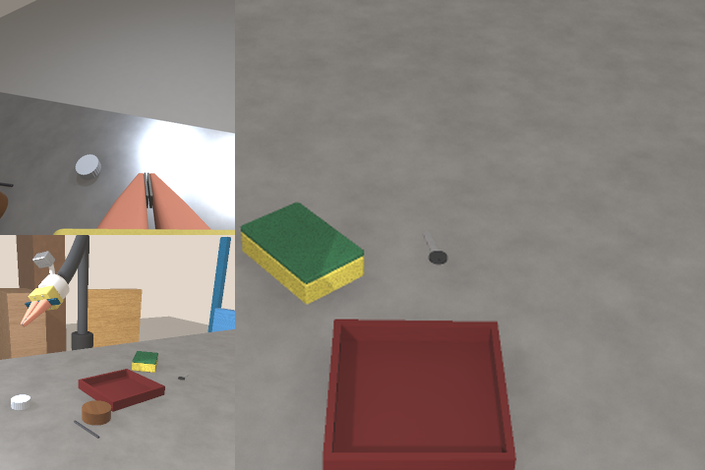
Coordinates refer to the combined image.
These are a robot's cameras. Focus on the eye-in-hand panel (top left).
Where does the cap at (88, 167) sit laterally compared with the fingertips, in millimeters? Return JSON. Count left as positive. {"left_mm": 85}
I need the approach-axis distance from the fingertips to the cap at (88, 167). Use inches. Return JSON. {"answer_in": 6.2}
